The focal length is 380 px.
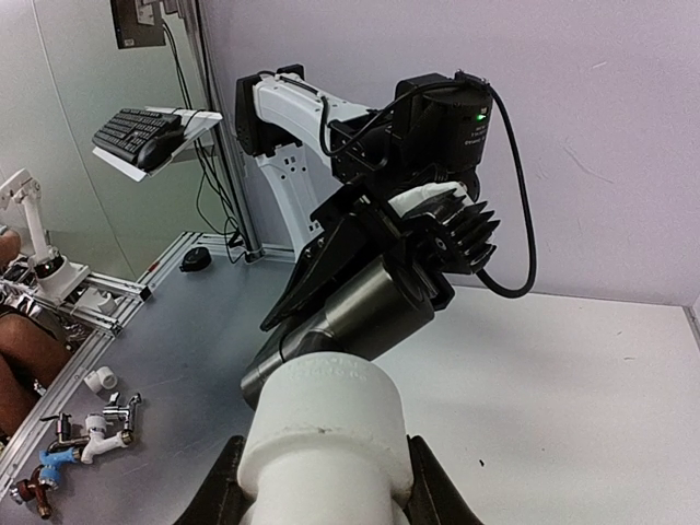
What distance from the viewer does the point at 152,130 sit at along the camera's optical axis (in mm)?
664

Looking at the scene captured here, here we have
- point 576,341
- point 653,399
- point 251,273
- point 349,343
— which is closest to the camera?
point 349,343

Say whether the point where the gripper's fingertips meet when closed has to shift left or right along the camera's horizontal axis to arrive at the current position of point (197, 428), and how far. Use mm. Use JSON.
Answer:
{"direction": "left", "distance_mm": 236}

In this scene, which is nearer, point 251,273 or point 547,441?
point 547,441

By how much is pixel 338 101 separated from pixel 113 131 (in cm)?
73.5

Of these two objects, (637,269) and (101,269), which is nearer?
(637,269)

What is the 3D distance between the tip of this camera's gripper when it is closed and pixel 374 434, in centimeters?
3.0

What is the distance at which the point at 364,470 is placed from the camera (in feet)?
0.210

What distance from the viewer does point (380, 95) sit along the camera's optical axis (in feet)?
1.917

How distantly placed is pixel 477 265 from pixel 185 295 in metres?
0.775

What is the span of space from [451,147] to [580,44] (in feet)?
1.382

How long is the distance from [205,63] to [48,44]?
124.9cm

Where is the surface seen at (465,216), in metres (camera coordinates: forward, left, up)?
(0.150, -0.051, 0.020)

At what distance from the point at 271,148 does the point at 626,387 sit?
683mm

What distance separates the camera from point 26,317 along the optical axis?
0.651 meters

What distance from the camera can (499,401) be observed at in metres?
0.528

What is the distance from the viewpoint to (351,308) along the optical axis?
0.134 m

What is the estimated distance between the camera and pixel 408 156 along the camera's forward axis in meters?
0.257

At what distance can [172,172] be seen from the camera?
4.434ft

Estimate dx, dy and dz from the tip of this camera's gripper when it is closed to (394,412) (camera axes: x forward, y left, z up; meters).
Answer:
(-0.008, -0.010, 0.015)

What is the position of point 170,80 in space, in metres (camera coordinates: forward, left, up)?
(1.104, 0.592, 0.631)

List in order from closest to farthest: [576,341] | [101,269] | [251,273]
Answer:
1. [576,341]
2. [251,273]
3. [101,269]

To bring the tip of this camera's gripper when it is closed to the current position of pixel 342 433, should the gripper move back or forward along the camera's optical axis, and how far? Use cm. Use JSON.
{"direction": "back", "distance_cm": 2.7}

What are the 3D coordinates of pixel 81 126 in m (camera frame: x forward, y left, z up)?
(1.324, 1.156, 0.609)

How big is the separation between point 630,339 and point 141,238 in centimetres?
186.9

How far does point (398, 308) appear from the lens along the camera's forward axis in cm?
12.7

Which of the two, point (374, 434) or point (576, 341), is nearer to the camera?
point (374, 434)
